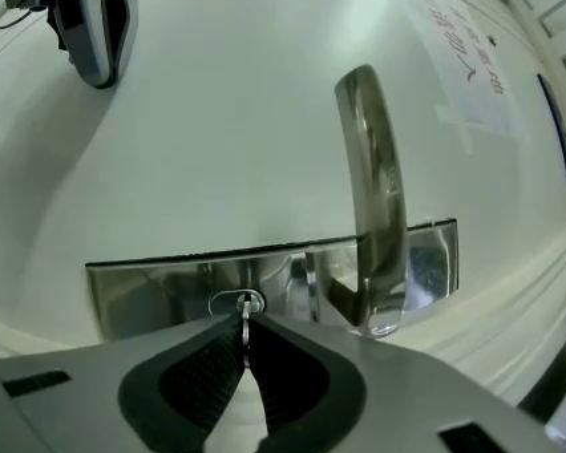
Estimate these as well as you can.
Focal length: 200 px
- Identify the one closer to the camera: pixel column 263, row 263 or pixel column 359, row 320. Answer in a sentence.
- For pixel column 263, row 263 versus pixel column 359, row 320, closer to the camera is pixel column 359, row 320.
- Range to pixel column 142, row 67? Answer in a sentence.
- The scene depth at pixel column 142, row 67 is 124 mm.
- Which one's further back, pixel column 144, row 185 or pixel column 408, row 98? Answer in a sentence.
- Of pixel column 144, row 185 and pixel column 408, row 98, the camera is farther from pixel column 408, row 98.
- Where along the depth axis is pixel column 312, row 67, counting from the camera? Answer in a sentence.
- From the lens, pixel column 312, row 67 is about 151 mm away.
- Guess how far pixel column 412, row 312 is from the lens. Answer in a sentence.
- The range from the camera to pixel column 412, row 312 is 156 mm.
